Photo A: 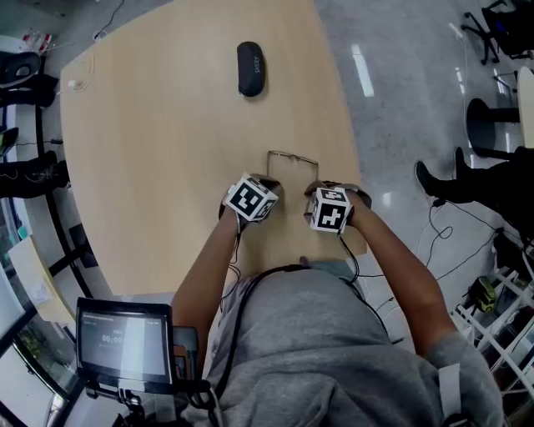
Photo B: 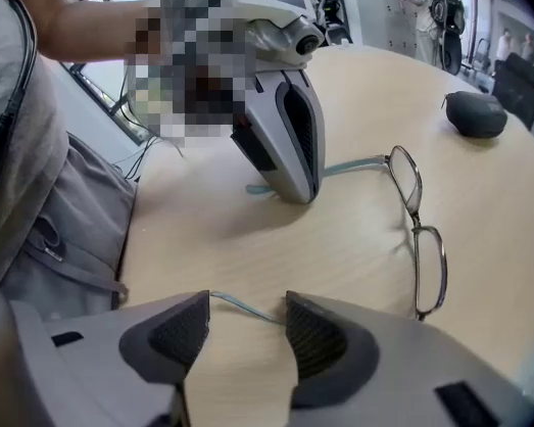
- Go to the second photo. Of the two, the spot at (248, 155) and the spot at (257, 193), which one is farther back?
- That would be the spot at (257, 193).
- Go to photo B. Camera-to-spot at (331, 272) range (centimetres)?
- Roughly 11.3 centimeters from the viewpoint.
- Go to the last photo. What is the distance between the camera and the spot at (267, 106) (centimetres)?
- Maybe 9.2 centimeters.
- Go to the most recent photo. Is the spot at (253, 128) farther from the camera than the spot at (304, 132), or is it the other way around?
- The spot at (304, 132).
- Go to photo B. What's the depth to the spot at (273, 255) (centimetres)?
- The camera is 13.5 centimeters from the spot at (273, 255).
